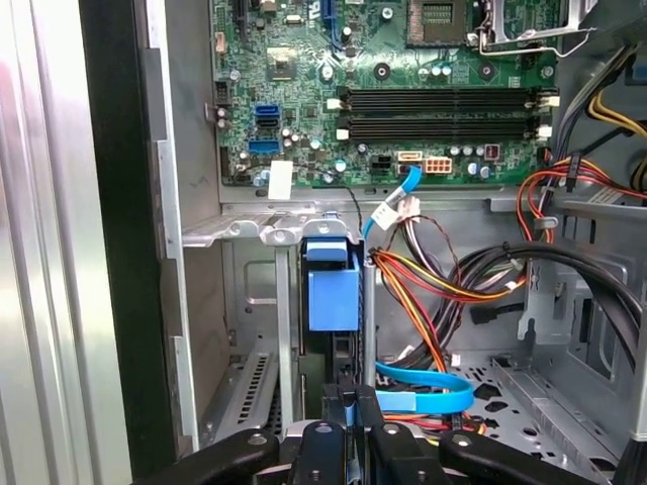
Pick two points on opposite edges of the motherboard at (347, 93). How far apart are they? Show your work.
Real span ≈ 23.7 cm
Edges: (214, 93), (555, 93)
Apparent span = 555 - 214 = 341 px
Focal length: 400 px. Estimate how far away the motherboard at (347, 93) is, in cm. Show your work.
Distance from the camera = focal length × real span / apparent span = 400 × 23.7 / 341 = 27.8 cm
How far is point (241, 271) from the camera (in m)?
0.32
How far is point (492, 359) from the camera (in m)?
0.34
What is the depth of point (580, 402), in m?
0.26
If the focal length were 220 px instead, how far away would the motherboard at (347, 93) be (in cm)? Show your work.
Distance from the camera = focal length × real span / apparent span = 220 × 23.7 / 341 = 15.3 cm
